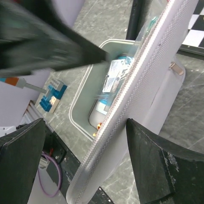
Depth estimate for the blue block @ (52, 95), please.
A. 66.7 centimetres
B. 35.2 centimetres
A
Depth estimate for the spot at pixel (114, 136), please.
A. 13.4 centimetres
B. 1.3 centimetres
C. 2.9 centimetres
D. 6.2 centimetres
A
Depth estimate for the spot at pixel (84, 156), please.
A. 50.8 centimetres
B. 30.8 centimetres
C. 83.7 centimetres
A
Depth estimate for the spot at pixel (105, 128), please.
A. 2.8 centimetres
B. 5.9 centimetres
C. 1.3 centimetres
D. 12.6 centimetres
D
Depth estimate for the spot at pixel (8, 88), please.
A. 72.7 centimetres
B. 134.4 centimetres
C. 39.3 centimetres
A
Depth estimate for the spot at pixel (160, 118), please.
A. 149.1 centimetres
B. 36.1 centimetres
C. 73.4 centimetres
B
